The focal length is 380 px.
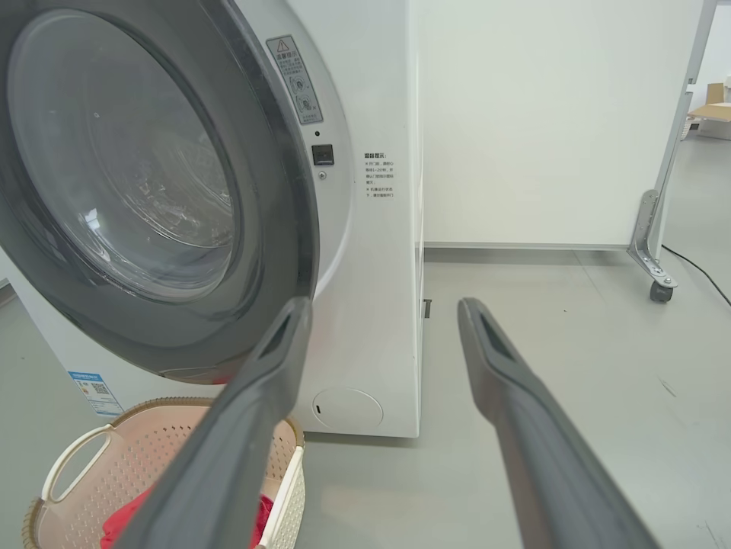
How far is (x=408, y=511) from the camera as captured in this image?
0.494 meters

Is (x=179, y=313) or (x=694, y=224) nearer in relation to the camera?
(x=179, y=313)

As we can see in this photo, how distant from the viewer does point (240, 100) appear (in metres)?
0.277

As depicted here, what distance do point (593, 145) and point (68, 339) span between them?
1.133m

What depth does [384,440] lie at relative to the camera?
603mm

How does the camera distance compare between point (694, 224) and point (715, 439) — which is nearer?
point (715, 439)

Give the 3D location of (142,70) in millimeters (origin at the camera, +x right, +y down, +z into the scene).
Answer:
(-227, -208, 389)

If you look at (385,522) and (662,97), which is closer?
(385,522)

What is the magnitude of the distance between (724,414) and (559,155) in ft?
2.091

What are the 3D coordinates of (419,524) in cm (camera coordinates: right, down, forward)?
(7.2, 34.1, 47.5)

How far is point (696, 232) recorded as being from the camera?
1.198 metres

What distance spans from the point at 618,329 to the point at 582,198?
349 mm

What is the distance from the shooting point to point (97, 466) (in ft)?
1.512

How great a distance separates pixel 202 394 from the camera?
1.872 feet

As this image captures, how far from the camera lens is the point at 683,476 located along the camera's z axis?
0.495 metres

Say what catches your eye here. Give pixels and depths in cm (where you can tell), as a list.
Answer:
- basket [74, 458]
- caster [658, 290]: 86.7 cm

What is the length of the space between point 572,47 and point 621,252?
61.7cm

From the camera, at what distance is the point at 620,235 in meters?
0.982
